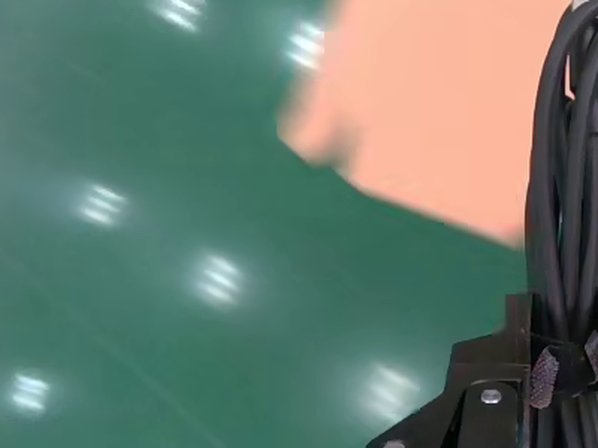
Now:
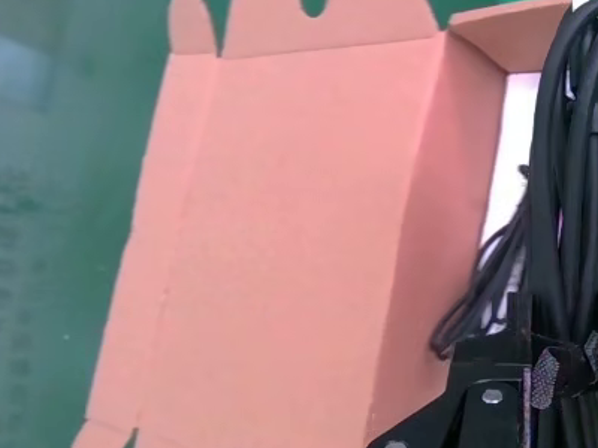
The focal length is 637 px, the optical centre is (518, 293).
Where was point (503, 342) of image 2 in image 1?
on the gripper
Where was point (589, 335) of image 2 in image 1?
on the gripper
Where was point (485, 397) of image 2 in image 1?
on the gripper
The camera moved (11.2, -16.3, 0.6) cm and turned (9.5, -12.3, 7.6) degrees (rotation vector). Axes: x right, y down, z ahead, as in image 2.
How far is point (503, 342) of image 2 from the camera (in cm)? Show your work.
Match in image 1: it moves with the camera, so can't triangulate
Depth ≈ 14.0 cm
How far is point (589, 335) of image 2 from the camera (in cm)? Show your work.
Match in image 1: it moves with the camera, so can't triangulate
Depth ≈ 15.8 cm
